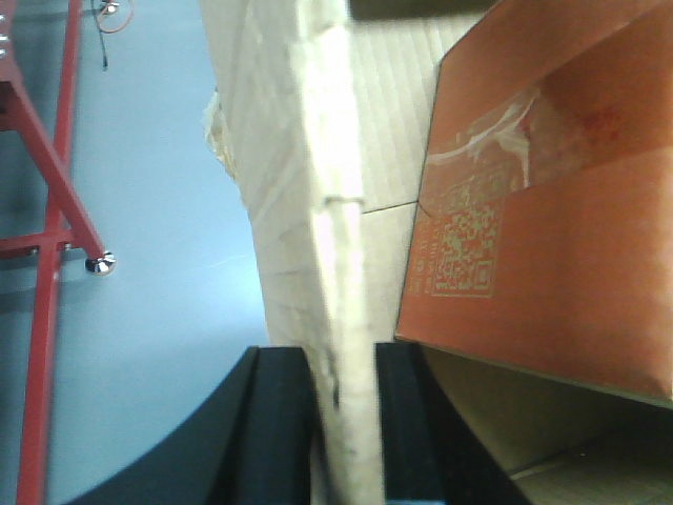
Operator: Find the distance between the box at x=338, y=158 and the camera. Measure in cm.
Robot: Depth: 8.0cm.
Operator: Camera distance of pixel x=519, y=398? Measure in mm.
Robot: It's 282mm away.
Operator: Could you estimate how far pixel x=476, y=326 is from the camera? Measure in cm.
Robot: Maybe 22.4cm.
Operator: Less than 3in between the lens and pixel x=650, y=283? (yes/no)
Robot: no
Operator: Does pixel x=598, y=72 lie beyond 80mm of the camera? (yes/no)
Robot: yes
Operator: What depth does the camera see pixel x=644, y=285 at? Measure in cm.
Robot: Roughly 15.3cm from the viewpoint.
